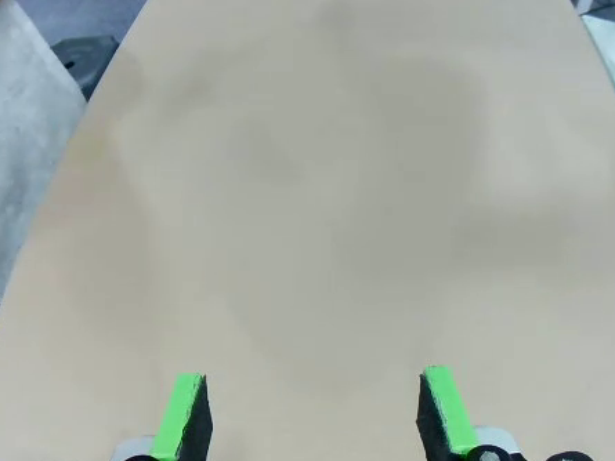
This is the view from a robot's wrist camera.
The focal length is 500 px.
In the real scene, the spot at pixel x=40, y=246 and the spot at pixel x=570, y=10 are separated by 718 millimetres, point to point.
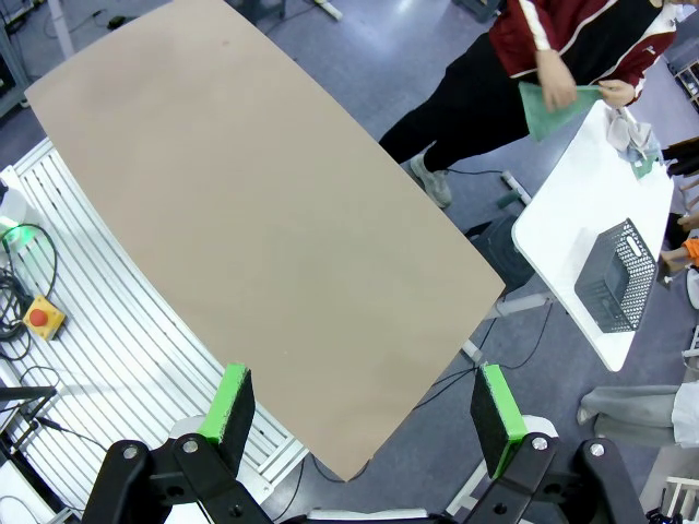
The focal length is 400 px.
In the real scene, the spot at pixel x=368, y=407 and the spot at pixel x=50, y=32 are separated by 2639 millimetres, point to point.
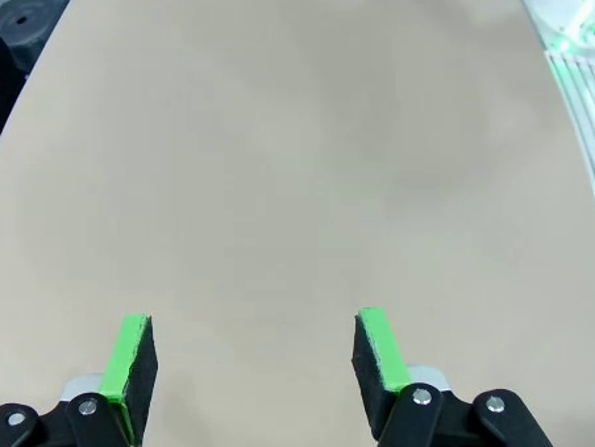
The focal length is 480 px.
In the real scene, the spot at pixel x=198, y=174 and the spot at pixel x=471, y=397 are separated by 284 millimetres, point to point.
